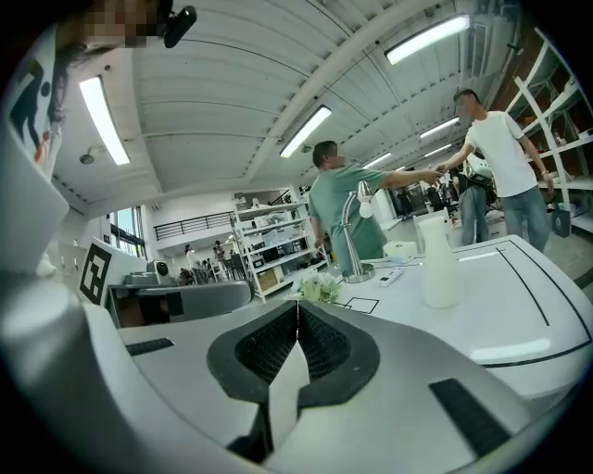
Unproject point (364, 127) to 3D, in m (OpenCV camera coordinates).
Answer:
(1.495, -2.331, 2.569)

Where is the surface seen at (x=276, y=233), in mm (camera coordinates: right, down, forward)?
(-471, 70, 3015)

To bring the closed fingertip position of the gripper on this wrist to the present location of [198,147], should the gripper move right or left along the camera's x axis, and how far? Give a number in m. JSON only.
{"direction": "left", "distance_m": 1.605}

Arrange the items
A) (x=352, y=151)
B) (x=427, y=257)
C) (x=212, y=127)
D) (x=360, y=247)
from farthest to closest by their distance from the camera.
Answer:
(x=352, y=151)
(x=212, y=127)
(x=360, y=247)
(x=427, y=257)

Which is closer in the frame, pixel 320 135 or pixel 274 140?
pixel 274 140

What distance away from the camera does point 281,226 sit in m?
3.35

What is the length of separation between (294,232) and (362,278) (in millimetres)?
2911

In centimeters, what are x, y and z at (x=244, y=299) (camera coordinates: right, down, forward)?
(-4.8, 6.1, 11.2)

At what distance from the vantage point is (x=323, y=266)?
370.1cm

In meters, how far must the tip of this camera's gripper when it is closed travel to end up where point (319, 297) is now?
0.34

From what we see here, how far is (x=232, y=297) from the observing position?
10.6cm

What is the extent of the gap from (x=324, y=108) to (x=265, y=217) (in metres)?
2.55

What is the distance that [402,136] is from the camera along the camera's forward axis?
303.8 cm

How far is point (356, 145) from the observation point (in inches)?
127.74

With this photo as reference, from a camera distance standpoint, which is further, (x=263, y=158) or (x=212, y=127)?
(x=263, y=158)

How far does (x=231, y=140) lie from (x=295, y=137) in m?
1.06

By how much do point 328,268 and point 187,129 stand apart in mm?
3845

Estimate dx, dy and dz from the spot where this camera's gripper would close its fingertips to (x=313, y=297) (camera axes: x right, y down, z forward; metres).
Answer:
(0.053, 0.149, 0.290)

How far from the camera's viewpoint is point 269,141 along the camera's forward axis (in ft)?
7.12

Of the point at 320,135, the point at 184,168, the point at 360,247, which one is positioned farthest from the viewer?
the point at 320,135

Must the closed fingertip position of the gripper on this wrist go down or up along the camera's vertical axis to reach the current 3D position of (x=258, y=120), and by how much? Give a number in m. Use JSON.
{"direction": "up", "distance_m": 1.725}

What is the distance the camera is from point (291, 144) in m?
2.11

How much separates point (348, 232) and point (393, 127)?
3.88 meters

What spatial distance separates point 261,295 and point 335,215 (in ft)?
7.60

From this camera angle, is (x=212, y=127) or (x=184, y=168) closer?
(x=212, y=127)

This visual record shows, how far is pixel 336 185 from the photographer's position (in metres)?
0.87

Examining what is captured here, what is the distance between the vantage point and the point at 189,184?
99.04 inches
